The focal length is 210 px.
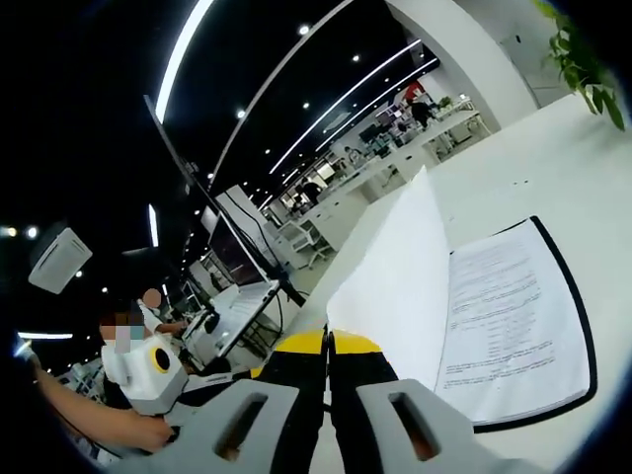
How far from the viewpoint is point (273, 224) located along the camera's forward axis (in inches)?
156.50

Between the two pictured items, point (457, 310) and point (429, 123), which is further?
point (429, 123)

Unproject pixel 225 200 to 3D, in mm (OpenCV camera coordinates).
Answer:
(-2282, -933, 4375)

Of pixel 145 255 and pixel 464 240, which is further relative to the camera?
pixel 145 255

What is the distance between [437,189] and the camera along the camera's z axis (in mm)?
654

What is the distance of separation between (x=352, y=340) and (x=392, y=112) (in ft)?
17.704

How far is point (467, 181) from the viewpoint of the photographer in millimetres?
526

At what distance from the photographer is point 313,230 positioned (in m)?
3.328

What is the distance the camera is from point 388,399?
0.054m

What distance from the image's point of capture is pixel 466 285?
25.4 centimetres

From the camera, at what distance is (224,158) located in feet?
10.907

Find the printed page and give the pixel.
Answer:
[509, 327]

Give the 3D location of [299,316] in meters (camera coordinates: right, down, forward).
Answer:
(-0.075, 0.230, 0.605)

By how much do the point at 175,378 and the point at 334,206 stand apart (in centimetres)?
268.3

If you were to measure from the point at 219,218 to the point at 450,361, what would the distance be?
0.585m

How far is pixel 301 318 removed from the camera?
0.584m

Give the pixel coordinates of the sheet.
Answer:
(395, 268)

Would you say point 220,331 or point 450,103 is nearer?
point 220,331

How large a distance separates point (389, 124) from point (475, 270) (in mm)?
5140
